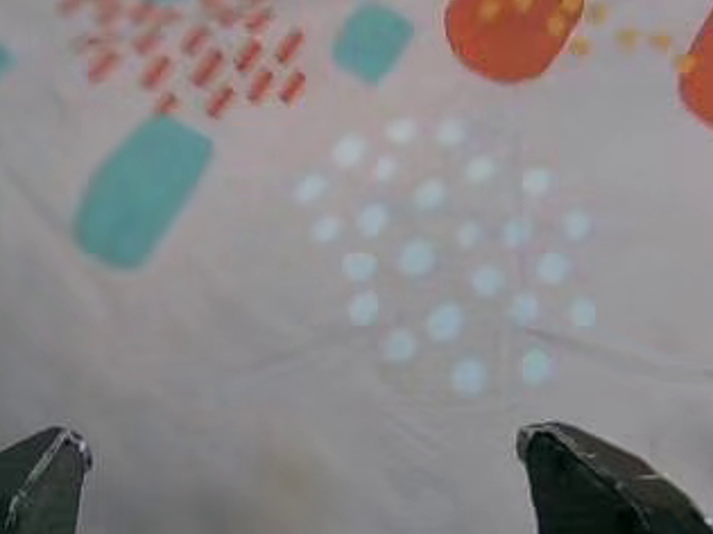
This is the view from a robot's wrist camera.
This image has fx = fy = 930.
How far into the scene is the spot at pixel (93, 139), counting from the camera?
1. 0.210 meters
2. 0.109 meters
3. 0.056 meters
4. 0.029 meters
1
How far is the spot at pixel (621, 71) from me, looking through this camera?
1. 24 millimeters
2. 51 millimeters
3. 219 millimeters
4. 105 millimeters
3
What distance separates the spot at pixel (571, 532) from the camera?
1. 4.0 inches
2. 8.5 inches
1
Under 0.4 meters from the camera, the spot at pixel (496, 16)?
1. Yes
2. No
1
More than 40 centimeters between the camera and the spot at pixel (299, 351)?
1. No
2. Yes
1
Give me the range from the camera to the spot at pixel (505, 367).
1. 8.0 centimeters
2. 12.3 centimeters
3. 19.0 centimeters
3
